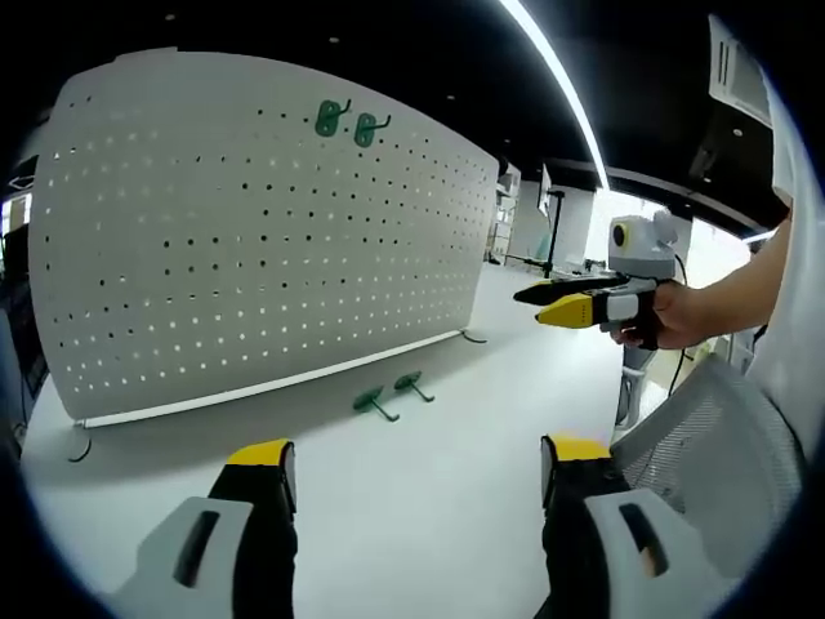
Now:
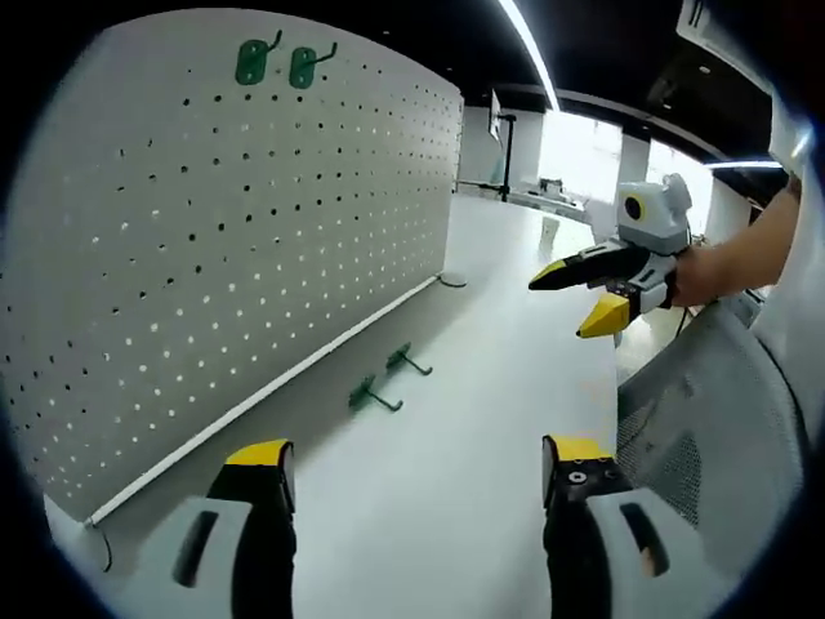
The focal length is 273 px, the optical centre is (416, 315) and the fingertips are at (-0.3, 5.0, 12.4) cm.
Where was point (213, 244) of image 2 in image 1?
[254, 250]
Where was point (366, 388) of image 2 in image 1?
[371, 398]
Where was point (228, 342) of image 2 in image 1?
[247, 332]
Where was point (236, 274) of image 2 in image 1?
[268, 279]
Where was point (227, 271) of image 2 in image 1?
[261, 274]
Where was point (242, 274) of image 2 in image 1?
[274, 280]
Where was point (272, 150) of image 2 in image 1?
[334, 190]
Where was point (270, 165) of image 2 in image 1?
[327, 202]
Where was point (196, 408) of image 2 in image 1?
[205, 375]
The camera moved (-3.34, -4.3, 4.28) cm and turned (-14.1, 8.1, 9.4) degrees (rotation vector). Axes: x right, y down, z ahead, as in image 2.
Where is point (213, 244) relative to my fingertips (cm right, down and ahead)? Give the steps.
Match in image 1: (254, 250)
Lens distortion: too large to triangulate
Depth by eye: about 16.1 cm
Right of the camera: about -15.5 cm
Down from the camera: about -5.4 cm
From the fingertips = (right, down, depth) - fingertips = (-15.5, -5.4, 16.1) - (-0.3, 5.0, 12.4) = (-15.2, -10.4, 3.7) cm
Between the fingers? no
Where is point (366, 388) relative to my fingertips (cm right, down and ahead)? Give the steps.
Match in image 1: (371, 398)
Lens distortion: small
With the camera's turn undone = (371, 398) rotated by (14.1, -8.1, -9.4) degrees = (342, 339)
Parallax in y = 339 - 388 = -49 px
Pixels from centre = 339 - 315 = 24 px
Depth = (focal length * move down - pixels from centre * move ahead) / parallax = (273 * (-4.3) - 24 * 4.28) / (-49) = (-1173.9 - 102.72) / (-49) = -1276.62 / (-49) = 26.1 cm
Right of the camera: about -4.9 cm
Down from the camera: about 7.3 cm
From the fingertips = (right, down, depth) - fingertips = (-4.9, 7.3, 26.1) - (-0.3, 5.0, 12.4) = (-4.6, 2.3, 13.7) cm
Between the fingers? no
